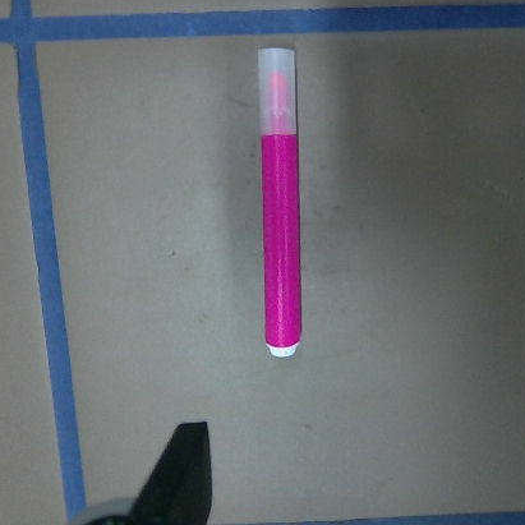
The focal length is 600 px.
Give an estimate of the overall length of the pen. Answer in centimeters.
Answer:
~14 cm
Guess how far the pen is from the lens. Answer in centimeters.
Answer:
~26 cm
